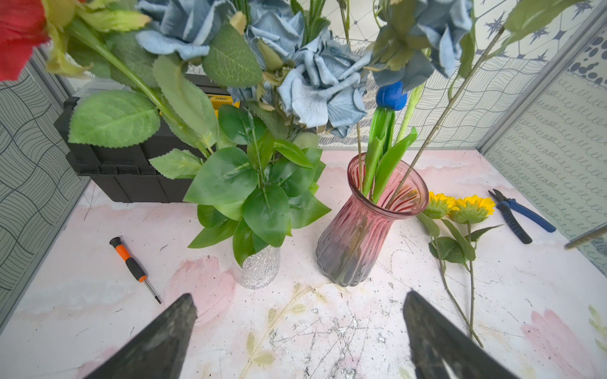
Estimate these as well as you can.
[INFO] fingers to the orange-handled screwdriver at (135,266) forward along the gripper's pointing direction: 19 cm.
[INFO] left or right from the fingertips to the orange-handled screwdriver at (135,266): Left.
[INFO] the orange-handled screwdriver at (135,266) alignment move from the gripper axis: 27 cm to the left, then 18 cm down.
